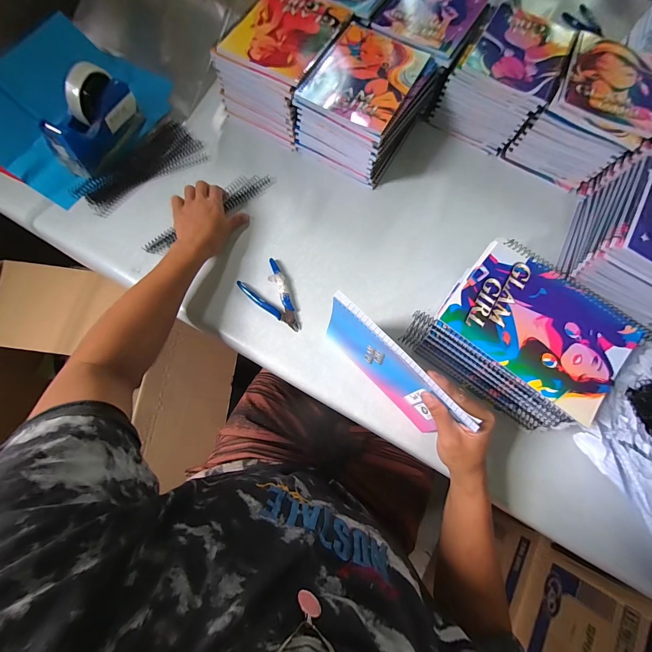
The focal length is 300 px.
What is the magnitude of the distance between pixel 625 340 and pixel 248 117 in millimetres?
679

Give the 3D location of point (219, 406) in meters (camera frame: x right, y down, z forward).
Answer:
(-0.221, 0.166, 0.631)

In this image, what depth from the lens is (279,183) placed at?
1.799ft

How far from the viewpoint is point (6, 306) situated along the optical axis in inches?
23.39

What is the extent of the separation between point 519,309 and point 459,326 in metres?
0.083

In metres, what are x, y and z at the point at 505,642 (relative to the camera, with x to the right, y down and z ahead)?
(0.170, 0.301, 0.289)

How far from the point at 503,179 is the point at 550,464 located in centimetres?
48.7

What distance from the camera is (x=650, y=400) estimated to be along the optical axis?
405mm

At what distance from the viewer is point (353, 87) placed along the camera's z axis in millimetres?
468

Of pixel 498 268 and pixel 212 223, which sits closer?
pixel 498 268

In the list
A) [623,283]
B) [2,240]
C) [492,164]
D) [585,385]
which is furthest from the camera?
[2,240]

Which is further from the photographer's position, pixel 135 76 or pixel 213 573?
pixel 135 76

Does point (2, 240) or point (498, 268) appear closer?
point (498, 268)

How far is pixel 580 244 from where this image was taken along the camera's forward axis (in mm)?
490

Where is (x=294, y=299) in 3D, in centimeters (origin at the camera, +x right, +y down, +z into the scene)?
(-5.0, -4.1, 48.2)

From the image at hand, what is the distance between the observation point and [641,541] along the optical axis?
1.300 feet

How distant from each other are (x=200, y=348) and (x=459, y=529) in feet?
1.743

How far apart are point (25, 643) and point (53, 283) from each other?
646 millimetres

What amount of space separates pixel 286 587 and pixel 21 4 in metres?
1.129

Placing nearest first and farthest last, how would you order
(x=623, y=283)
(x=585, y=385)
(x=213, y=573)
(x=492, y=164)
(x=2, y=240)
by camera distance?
(x=213, y=573) < (x=585, y=385) < (x=623, y=283) < (x=492, y=164) < (x=2, y=240)

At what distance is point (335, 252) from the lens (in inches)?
20.40

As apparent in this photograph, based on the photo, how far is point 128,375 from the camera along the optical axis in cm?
34.8

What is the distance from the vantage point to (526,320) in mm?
371
